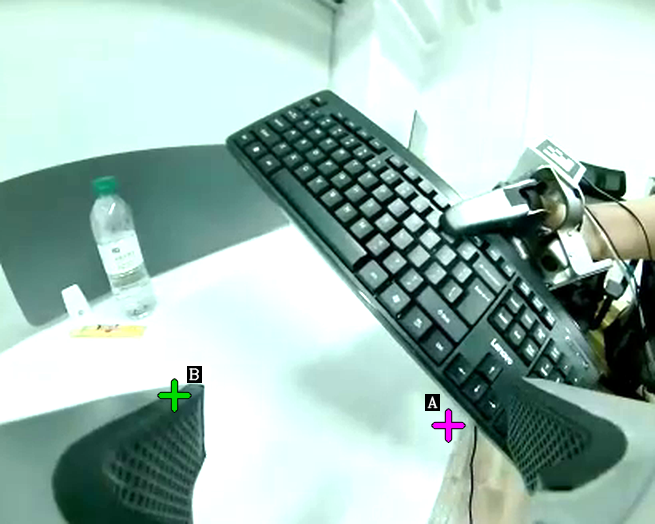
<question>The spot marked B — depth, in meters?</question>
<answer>Around 0.087m</answer>
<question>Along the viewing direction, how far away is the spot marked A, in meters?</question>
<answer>Around 0.205m</answer>
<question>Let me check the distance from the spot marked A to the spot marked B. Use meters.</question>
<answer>Around 0.252m</answer>
